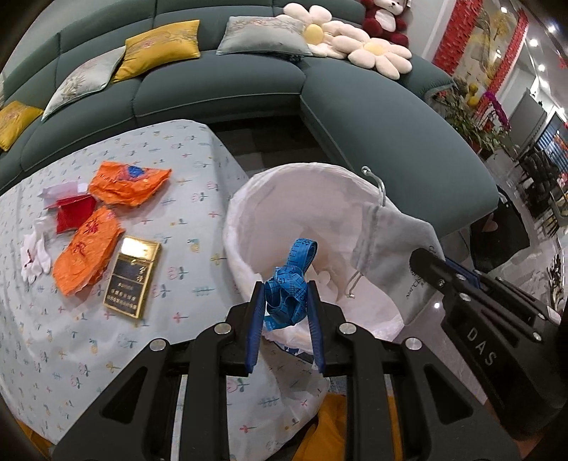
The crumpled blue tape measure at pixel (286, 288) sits 4 in from the camera.
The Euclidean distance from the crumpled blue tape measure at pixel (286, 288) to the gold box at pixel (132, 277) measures 8 in.
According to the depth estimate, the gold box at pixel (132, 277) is 8 in from the camera.
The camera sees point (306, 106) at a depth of 30 in.
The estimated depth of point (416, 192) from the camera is 18 in.
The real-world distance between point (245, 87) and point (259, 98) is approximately 3 in.
